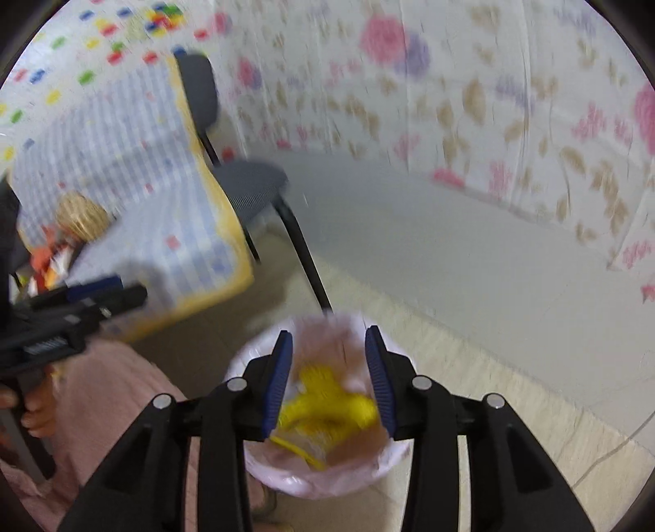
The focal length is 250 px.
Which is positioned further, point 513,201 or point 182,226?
point 513,201

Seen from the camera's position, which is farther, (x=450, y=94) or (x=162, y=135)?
(x=162, y=135)

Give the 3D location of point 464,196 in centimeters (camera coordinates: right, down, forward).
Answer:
(25.3, -14.7, 39.8)

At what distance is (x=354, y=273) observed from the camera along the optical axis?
0.827 meters

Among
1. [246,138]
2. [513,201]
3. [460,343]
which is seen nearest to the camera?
[513,201]

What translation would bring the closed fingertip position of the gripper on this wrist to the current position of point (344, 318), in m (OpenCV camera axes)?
(0.026, 0.028, 0.255)

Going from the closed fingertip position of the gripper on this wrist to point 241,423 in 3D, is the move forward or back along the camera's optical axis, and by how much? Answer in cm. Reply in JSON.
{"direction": "back", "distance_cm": 6.6}

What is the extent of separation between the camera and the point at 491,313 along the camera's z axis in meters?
0.492

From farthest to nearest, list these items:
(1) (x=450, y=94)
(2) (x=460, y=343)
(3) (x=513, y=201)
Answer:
1. (2) (x=460, y=343)
2. (3) (x=513, y=201)
3. (1) (x=450, y=94)

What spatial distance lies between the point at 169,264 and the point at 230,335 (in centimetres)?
52.9

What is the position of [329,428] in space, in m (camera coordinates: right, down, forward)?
(0.004, 0.260, 0.377)

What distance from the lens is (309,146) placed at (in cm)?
61.4

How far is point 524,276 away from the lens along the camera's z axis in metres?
0.382

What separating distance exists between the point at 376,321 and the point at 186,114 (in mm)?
749

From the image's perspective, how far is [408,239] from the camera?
0.567 meters

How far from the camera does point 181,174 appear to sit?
0.513 meters

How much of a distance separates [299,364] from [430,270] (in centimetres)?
37.4

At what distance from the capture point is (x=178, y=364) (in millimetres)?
673

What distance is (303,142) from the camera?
614 mm

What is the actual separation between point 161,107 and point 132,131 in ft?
0.290

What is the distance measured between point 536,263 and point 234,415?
0.506 meters

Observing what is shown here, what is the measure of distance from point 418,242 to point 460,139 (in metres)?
0.264

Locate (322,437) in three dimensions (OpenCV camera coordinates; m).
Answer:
(-0.008, 0.268, 0.358)

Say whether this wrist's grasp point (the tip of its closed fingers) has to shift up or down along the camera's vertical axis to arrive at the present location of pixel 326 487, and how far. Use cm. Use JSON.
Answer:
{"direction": "down", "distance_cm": 20.5}

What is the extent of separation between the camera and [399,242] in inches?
23.51

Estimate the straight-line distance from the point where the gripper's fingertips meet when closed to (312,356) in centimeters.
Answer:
31.4
